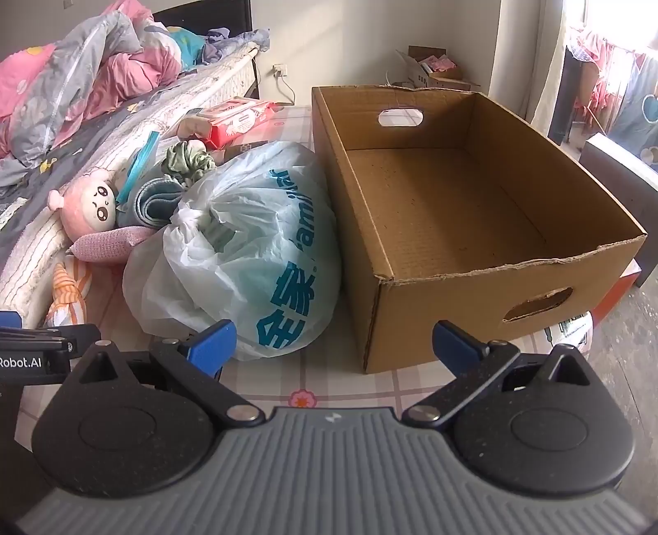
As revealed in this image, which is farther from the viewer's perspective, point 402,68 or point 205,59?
point 402,68

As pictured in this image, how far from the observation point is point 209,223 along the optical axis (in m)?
0.217

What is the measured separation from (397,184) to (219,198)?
0.847ft

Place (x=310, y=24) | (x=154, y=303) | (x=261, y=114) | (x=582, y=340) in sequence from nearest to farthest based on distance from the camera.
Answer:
(x=154, y=303) → (x=582, y=340) → (x=261, y=114) → (x=310, y=24)

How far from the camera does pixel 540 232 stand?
0.330 meters

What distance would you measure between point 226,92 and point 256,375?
3.987ft

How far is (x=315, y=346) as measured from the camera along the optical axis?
239 mm

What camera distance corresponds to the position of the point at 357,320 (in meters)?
0.212

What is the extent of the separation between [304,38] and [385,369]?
195.2cm

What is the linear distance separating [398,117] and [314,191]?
29.7 centimetres

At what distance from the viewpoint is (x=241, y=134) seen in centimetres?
53.7

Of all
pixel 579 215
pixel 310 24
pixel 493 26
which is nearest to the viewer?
pixel 579 215

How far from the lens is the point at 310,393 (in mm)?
211

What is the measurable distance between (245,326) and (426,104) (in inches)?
16.83

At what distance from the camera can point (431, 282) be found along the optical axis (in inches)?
5.75

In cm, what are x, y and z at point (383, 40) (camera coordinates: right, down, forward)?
(31.3, -131.6, 158.3)

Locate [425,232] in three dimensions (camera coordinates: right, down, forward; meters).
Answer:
(0.104, -0.022, 0.338)

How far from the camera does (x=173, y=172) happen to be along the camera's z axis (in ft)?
0.961

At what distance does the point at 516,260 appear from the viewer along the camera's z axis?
0.303 metres

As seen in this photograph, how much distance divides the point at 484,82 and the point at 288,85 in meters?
1.204

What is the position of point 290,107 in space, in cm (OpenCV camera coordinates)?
(-10.1, -33.5, 65.9)

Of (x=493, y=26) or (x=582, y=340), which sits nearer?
(x=582, y=340)

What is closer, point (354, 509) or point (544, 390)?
point (354, 509)
